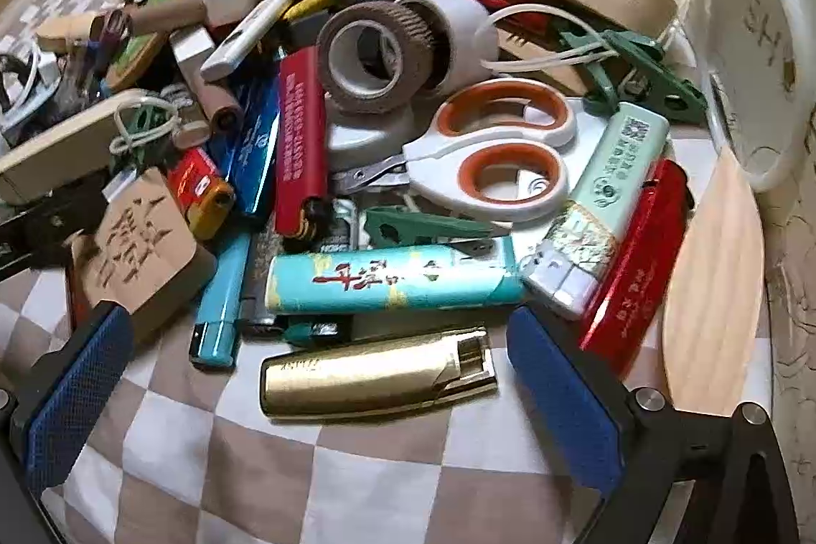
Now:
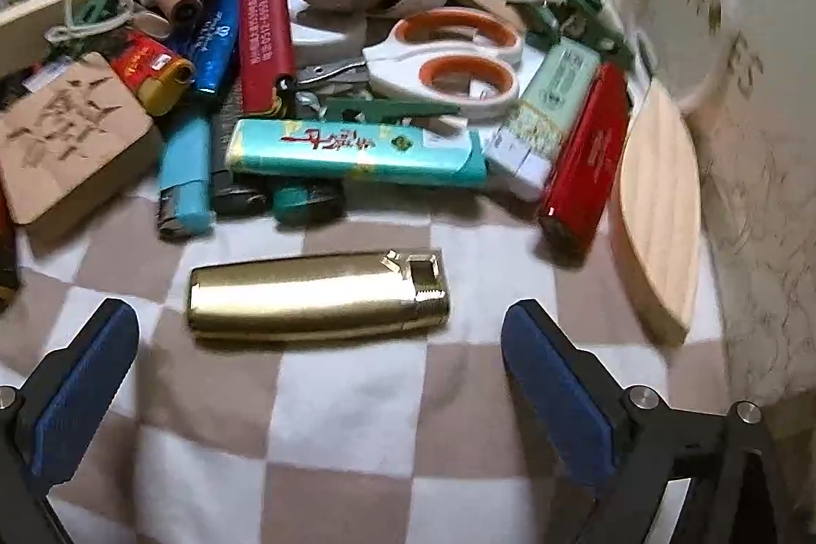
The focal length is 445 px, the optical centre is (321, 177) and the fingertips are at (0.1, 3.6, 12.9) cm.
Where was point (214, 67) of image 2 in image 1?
[254, 183]
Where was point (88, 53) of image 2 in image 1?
[148, 166]
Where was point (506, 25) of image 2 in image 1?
[558, 92]
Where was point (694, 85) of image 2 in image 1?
[766, 164]
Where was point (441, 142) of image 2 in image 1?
[473, 263]
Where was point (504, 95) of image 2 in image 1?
[551, 191]
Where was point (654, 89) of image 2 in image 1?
[722, 165]
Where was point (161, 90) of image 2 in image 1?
[204, 216]
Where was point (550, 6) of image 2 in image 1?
[606, 62]
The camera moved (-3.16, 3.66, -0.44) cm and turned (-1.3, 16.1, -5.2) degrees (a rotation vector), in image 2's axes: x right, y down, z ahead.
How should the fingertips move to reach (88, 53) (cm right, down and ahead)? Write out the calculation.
Same point in image 1: (148, 166)
Lens distortion: too large to triangulate
Estimated depth ~ 18.6 cm
Right of the camera ~ -11.2 cm
Down from the camera ~ -6.0 cm
Offset = (right, down, depth) - fingertips = (-11.2, -6.0, 18.6) - (0.1, 3.6, 12.9) = (-11.3, -9.6, 5.7) cm
Would closing now pinch that exact spot? no
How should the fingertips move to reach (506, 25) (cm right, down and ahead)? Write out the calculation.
Same point in image 1: (558, 92)
Lens distortion: significant, but it mostly cancels in the depth
With the camera's turn undone = (558, 92) rotated by (1.3, -16.1, 5.2) degrees = (422, 105)
Parallax in x = 422 - 506 = -84 px
Pixels from centre = 422 - 321 = 101 px
Depth = (focal length * move right - pixels from centre * move ahead) / parallax = (445 * (-3.16) - 101 * (-0.44)) / (-84) = (-1406.2 - (-44.44)) / (-84) = -1361.76 / (-84) = 16.2 cm
Right of the camera ~ 7.5 cm
Down from the camera ~ -6.2 cm
Offset = (right, down, depth) - fingertips = (7.5, -6.2, 16.2) - (0.1, 3.6, 12.9) = (7.4, -9.8, 3.3) cm
Would closing now pinch that exact spot? no
